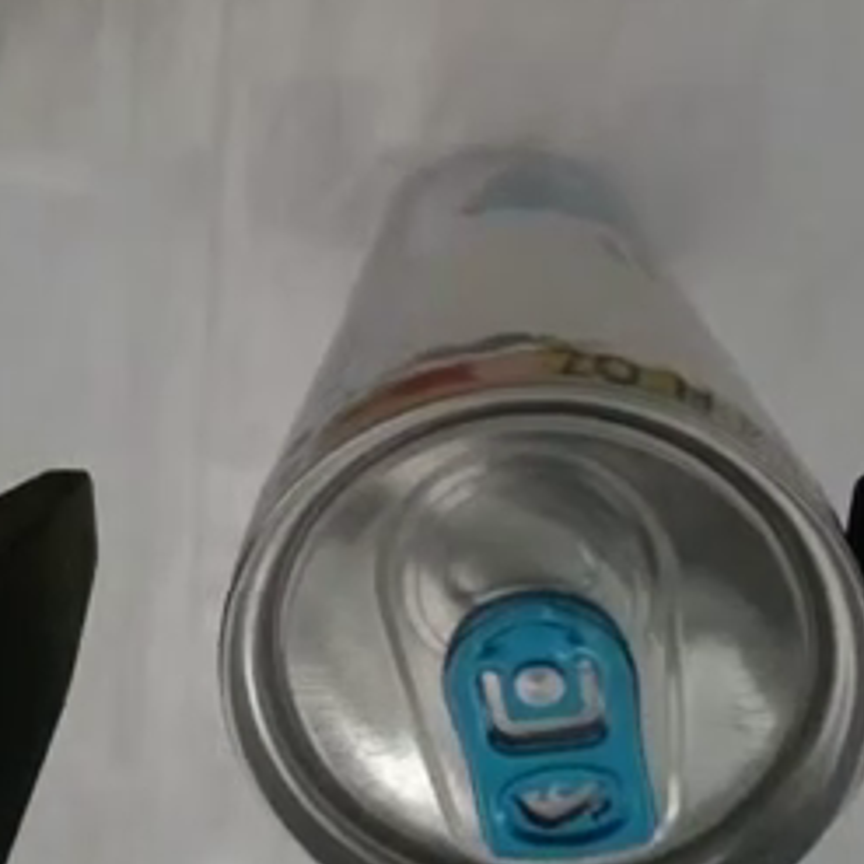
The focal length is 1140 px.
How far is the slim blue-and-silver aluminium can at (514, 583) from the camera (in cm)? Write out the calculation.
Actual size ~ 5.3 cm
Opposite edges: (248, 765), (760, 417)
Apparent size = sqrt((760 - 248)**2 + (765 - 417)**2) = 619 px
Depth = focal length * actual size / apparent size = 1140 * 5.3 / 619 = 9.8 cm
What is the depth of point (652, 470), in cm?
9.1
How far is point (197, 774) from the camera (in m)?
0.262
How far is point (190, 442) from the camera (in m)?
0.238
